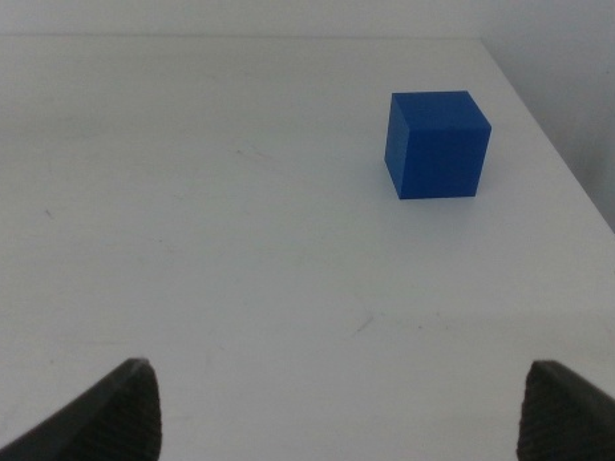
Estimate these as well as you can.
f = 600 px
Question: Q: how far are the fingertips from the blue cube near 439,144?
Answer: Approximately 26.7 centimeters.

